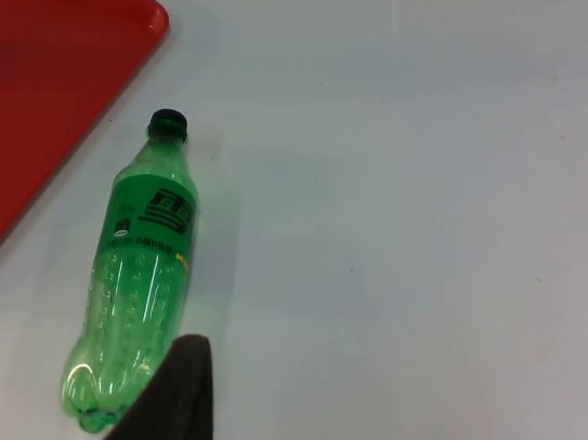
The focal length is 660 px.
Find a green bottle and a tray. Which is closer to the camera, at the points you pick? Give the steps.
Green bottle: at (139, 282), depth ≈ 39.4 cm
Tray: at (54, 34), depth ≈ 64.0 cm
Compare the depths: 39.4 < 64.0
Closer to the camera: green bottle
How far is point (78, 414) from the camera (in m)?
0.369
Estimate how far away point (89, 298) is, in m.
0.410
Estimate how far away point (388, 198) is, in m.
0.501
